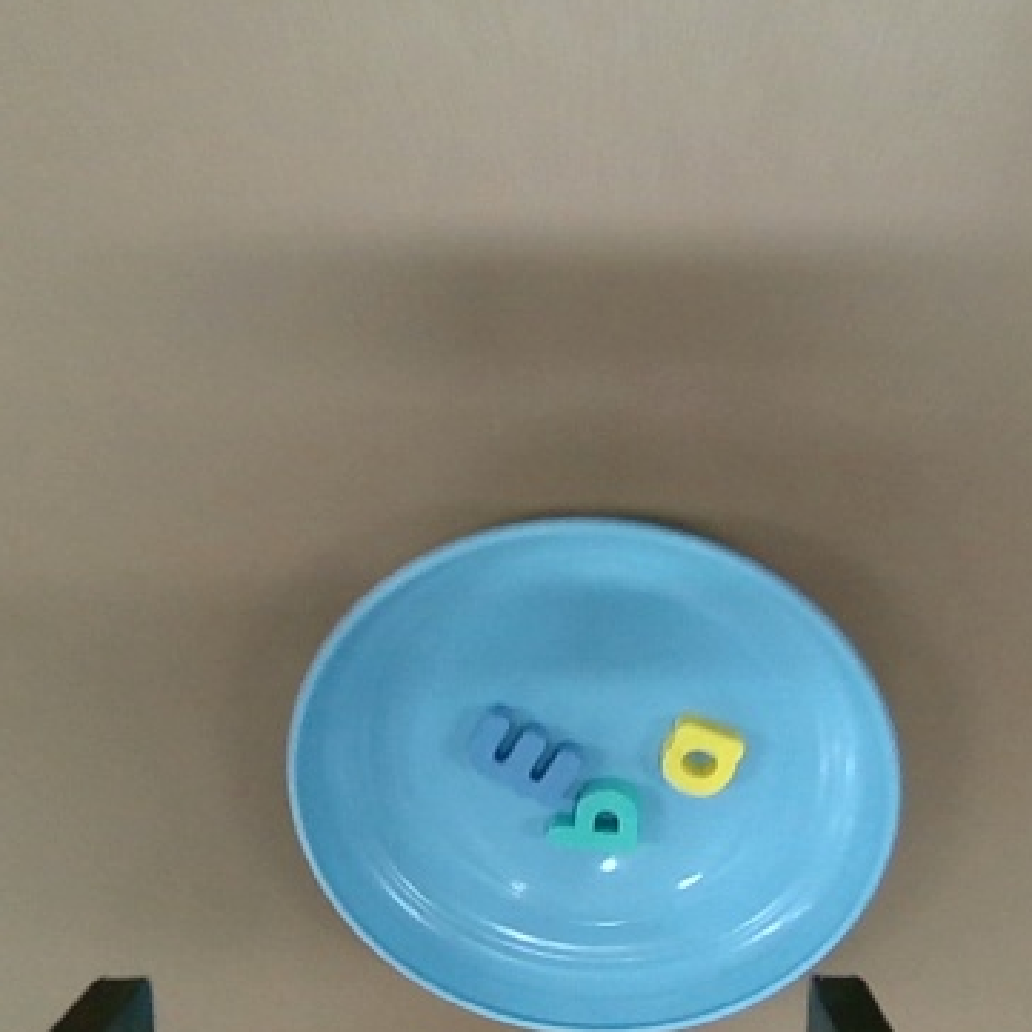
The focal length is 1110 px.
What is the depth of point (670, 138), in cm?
30.6
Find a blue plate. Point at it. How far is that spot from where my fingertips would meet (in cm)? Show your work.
Where the fingertips would meet: at (485, 1000), depth ≈ 16.4 cm
Blue plate: at (593, 627), depth ≈ 35.8 cm
Ahead = object depth - fingertip depth = 35.8 - 16.4 = 19.4 cm
Right of the fingertips ≈ 2.3 cm
Down from the fingertips ≈ -4.7 cm
Total distance = sqrt(ahead^2 + right^2 + down^2) = sqrt(19.4^2 + 2.3^2 + (-4.7)^2) = 20.1 cm
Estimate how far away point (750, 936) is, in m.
0.390
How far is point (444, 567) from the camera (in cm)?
34.3
